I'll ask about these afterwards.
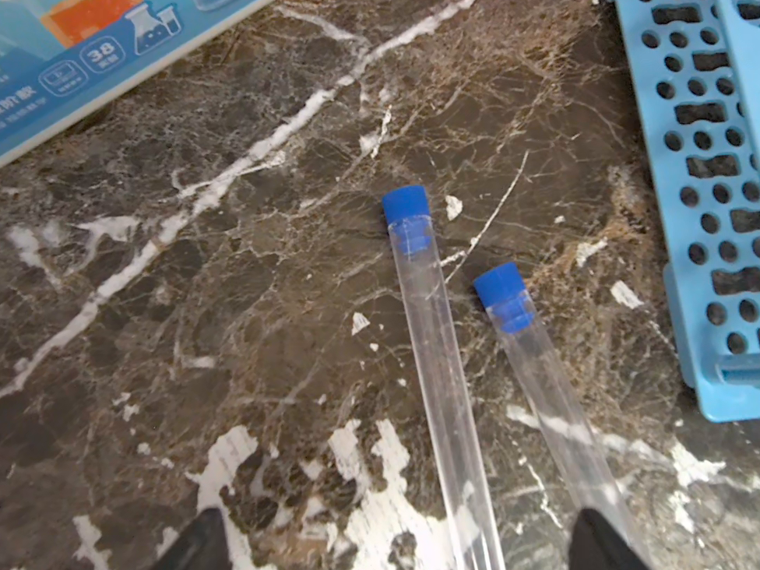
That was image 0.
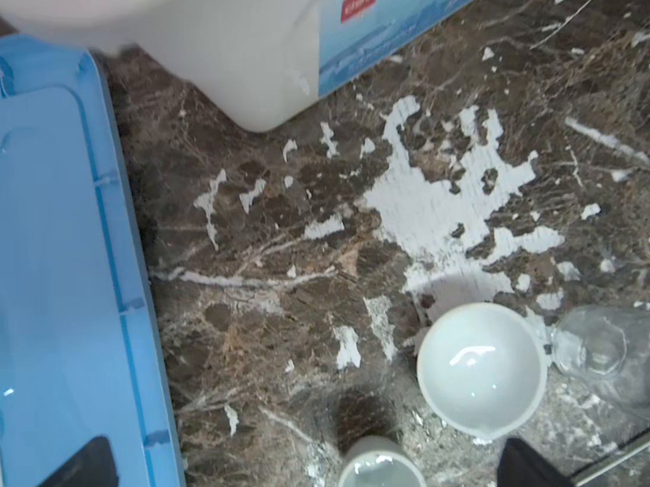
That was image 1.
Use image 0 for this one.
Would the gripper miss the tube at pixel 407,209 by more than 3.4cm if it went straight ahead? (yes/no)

no

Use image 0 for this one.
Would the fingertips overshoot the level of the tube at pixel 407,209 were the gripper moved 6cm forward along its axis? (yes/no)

no

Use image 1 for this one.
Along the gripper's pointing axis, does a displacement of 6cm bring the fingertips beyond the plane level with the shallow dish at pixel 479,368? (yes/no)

no

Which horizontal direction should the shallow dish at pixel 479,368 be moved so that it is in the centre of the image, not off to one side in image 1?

left

